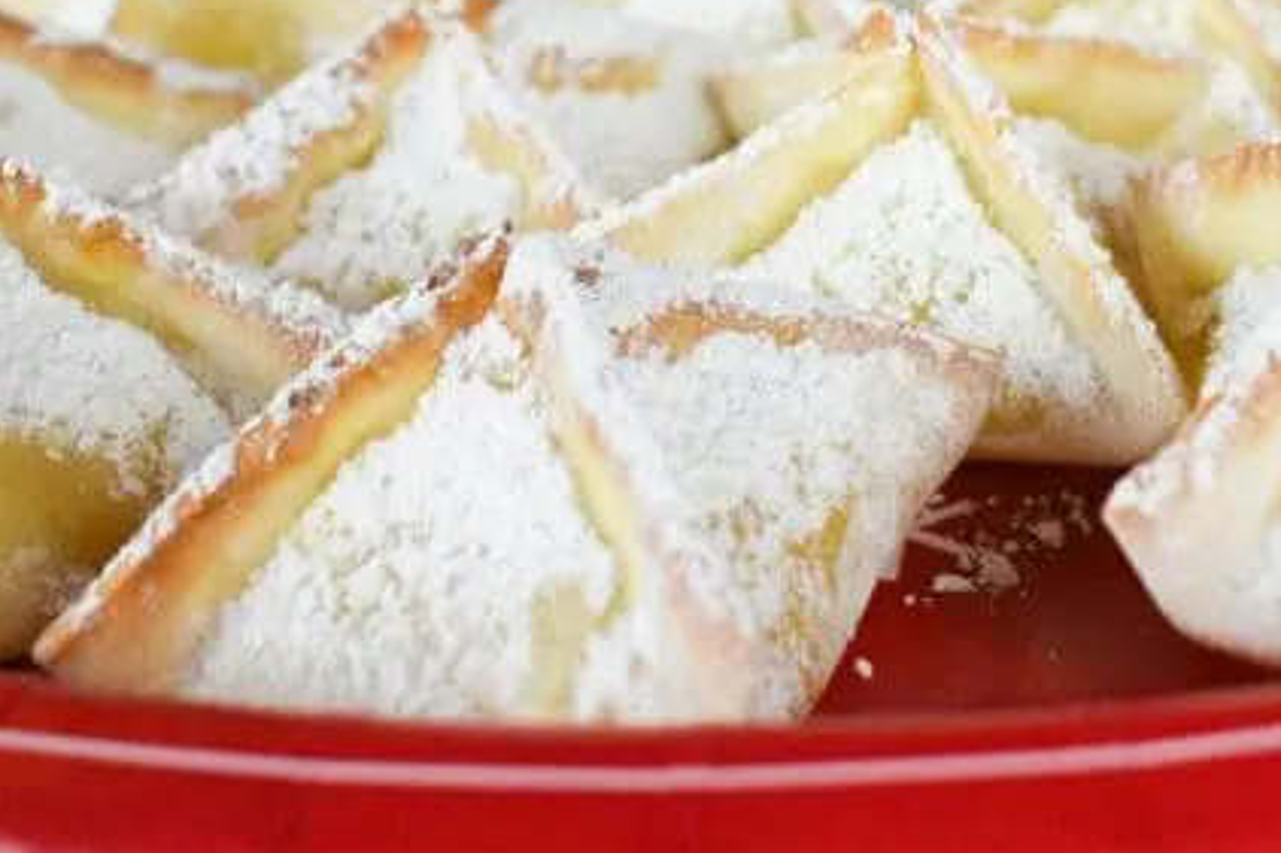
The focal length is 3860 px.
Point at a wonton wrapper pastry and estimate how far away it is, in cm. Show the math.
Position in the image: (547, 505)
Endpoints: (37, 651), (985, 405)
Size in pixels = √((985 - 37)² + (651 - 405)²) = 979 px
Physical size ≈ 6.0 cm
Distance from the camera = focal length × physical size / size in pixels = 3860 × 6.0 / 979 = 23.7 cm
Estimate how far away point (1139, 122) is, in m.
0.304
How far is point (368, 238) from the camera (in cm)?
29.4
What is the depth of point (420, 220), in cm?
29.4
